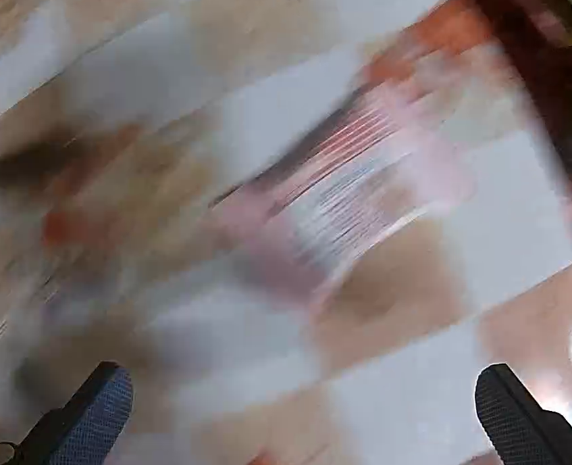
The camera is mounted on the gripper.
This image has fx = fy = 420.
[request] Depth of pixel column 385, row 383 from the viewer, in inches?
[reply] 7 in
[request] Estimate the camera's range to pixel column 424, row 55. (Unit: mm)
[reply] 179 mm
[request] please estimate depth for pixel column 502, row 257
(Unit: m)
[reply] 0.17 m
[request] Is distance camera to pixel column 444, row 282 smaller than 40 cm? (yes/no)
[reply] yes
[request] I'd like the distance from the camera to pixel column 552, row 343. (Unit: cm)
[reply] 17 cm
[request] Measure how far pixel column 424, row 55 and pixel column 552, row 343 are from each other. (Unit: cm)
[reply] 15 cm
